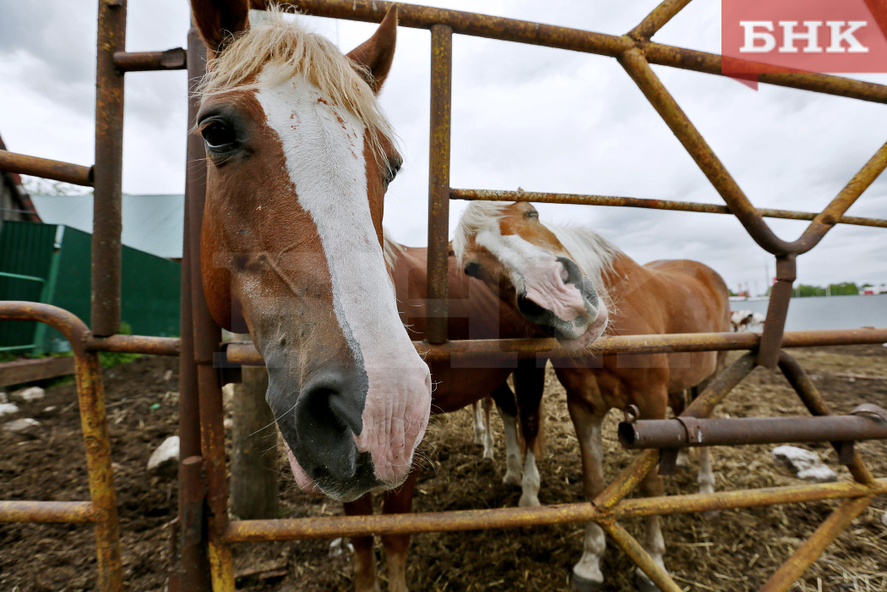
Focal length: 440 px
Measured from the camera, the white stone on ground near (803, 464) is 180.0 centimetres away.
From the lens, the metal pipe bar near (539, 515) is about 79.6 centimetres away.
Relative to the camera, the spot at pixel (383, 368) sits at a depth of 50.6 centimetres.
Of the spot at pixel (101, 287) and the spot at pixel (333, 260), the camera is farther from the spot at pixel (101, 287).
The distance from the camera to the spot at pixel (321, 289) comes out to 55.8 centimetres.
